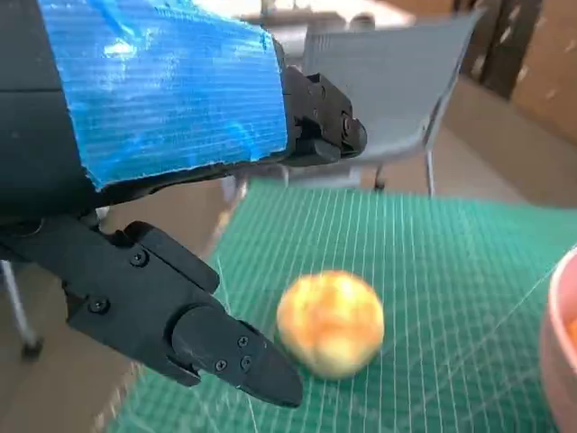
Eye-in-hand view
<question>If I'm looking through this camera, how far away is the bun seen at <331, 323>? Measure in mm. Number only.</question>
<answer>234</answer>
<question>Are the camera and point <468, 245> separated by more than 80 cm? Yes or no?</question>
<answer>no</answer>
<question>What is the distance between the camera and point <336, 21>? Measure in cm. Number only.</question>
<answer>101.1</answer>
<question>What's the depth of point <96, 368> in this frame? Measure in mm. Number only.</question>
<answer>1053</answer>
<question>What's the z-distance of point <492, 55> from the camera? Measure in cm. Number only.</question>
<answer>235.2</answer>
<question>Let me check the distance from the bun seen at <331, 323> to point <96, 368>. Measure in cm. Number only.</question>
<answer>108.8</answer>
